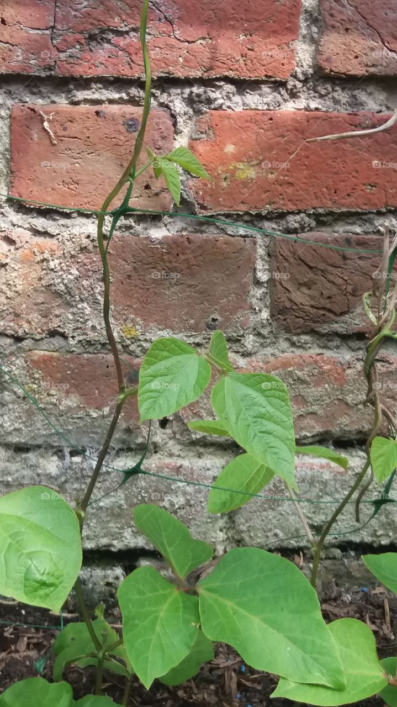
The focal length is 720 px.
The maximum extent of the green leaf near <268, 616> is roughly 9 centimeters.
In the real scene, the red brick near <84, 154> and the green leaf near <268, 616> are separated by 31 centimeters, point to point.
The scene depth at the red brick near <84, 154> is 48 centimeters.
The distance from the camera to the green leaf near <268, 616> is 37 centimeters.
